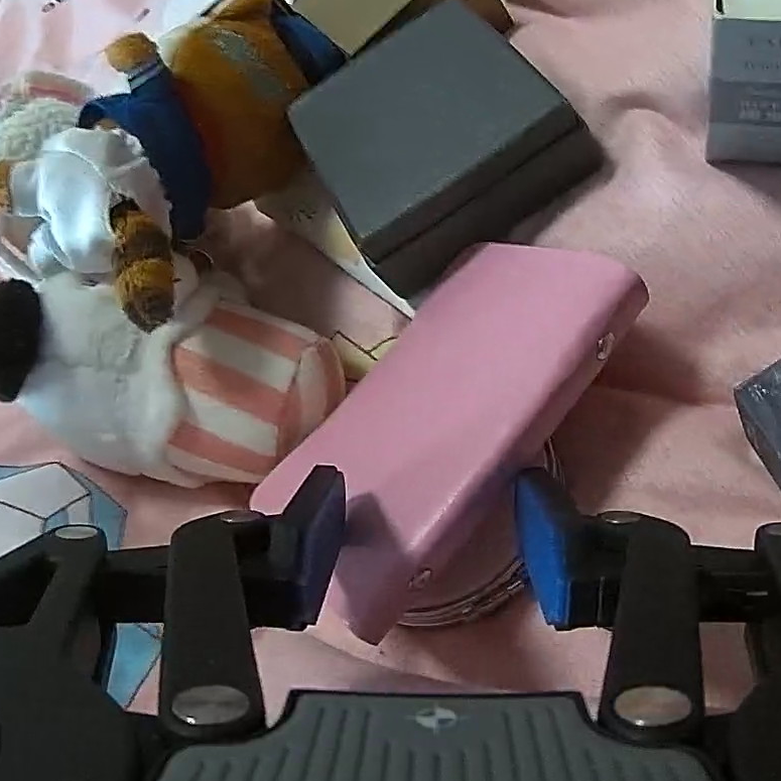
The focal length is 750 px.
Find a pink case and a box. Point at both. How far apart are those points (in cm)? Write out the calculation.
Pink case: pixel (467, 400), depth ≈ 16.2 cm
Box: pixel (438, 136), depth ≈ 21.1 cm
Difference across the image ≈ 6.9 cm
Depth difference = 21.1 - 16.2 = 4.9 cm
Total distance = sqrt(difference across the image^2 + depth difference^2) = sqrt(6.9^2 + 4.9^2) = 8.5 cm
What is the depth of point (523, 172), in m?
0.21
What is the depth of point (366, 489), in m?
0.16
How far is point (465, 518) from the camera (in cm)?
14.5
